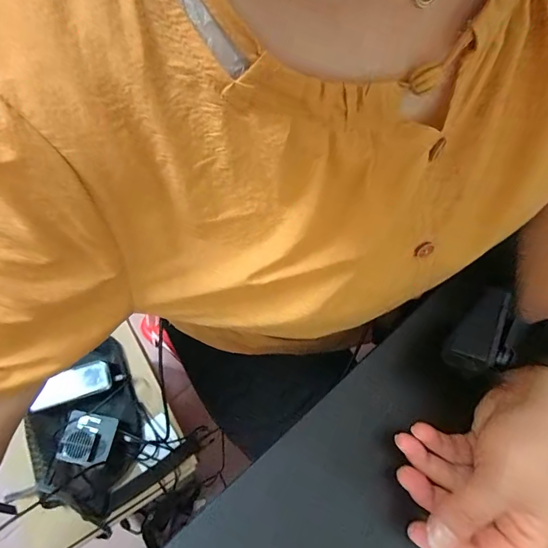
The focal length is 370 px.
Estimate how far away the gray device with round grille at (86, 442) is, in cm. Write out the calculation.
Edge pixels: (96, 413), (81, 466)
Real span ≈ 8.6 cm
Span in the image = √((96 - 81)² + (466 - 413)²) = 55 px
Depth = focal length · real span / span in the image = 370 · 8.6 / 55 = 57.9 cm
